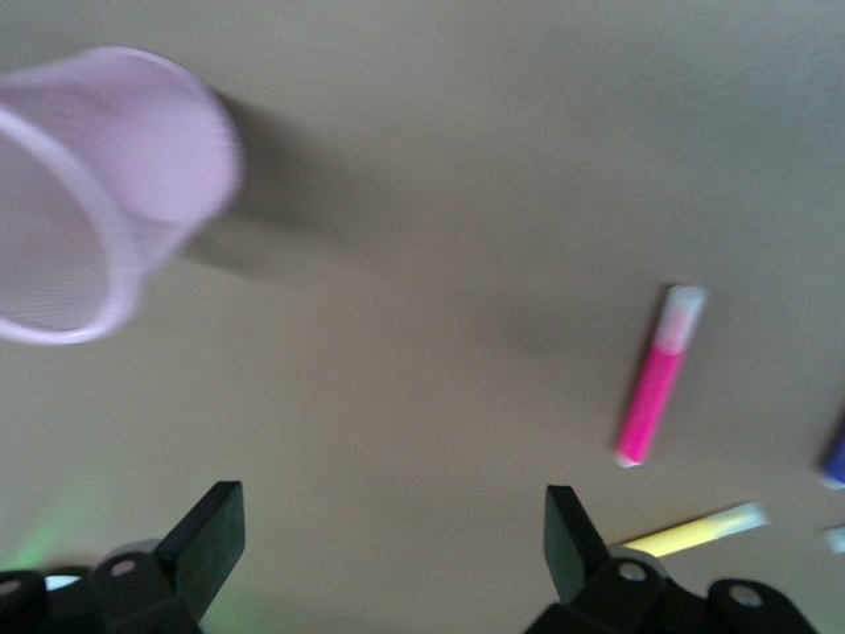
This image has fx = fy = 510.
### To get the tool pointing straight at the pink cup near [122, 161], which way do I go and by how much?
0.131 meters left; 0.130 meters up

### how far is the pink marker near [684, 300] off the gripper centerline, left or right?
0.141 meters right

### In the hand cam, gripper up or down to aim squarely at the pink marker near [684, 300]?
up

